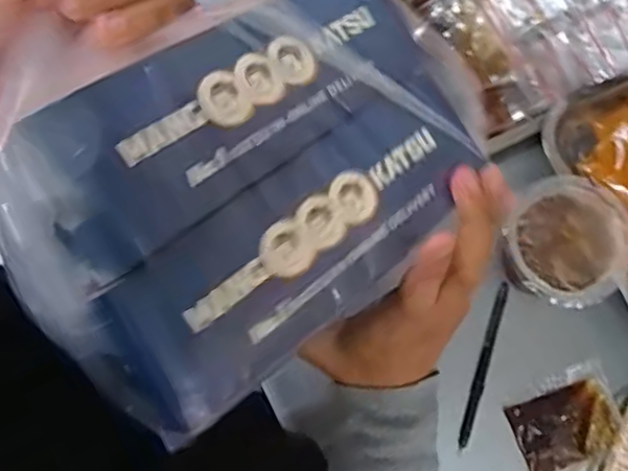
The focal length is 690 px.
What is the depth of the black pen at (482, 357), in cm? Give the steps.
Opposite edges: (504, 281), (461, 451)
Actual span parallel to the image plane ~ 14.0 cm
Span in the image = sqrt((504 - 461)**2 + (451 - 281)**2) = 175 px
Distance = focal length * actual span / span in the image = 690 * 14.0 / 175 = 55.2 cm
